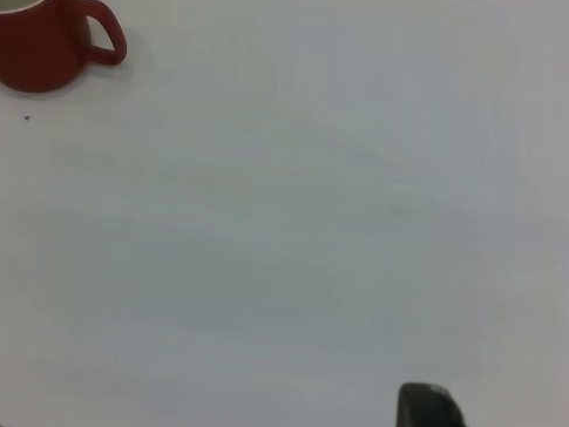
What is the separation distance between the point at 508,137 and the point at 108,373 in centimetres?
35.2

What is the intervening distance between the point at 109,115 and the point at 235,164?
0.115 m

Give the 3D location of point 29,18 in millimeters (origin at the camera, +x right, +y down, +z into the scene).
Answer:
(-187, -144, 525)

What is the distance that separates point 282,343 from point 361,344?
2.12 inches

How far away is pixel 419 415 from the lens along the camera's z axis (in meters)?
0.110

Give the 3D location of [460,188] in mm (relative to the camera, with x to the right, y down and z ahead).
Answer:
(132, -19, 550)

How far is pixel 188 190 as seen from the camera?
21.44 inches

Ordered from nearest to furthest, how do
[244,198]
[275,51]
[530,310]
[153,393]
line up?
[153,393] → [530,310] → [244,198] → [275,51]

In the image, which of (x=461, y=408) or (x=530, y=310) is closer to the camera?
(x=461, y=408)

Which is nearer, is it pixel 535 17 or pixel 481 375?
pixel 481 375

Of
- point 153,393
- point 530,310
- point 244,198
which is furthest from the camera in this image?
point 244,198

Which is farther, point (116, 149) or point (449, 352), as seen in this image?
point (116, 149)

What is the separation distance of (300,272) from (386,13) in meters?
0.267

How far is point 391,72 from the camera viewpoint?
0.608 m

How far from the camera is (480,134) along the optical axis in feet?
1.889

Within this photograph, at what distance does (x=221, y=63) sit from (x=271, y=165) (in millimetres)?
114

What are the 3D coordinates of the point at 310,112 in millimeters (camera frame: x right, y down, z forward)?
(21, -82, 585)

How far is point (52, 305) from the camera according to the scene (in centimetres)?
49.4

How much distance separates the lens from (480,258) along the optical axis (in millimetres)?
519

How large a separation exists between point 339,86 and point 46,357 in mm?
315

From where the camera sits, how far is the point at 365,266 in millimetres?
514

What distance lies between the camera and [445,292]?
504 mm

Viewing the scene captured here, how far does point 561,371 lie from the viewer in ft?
1.567
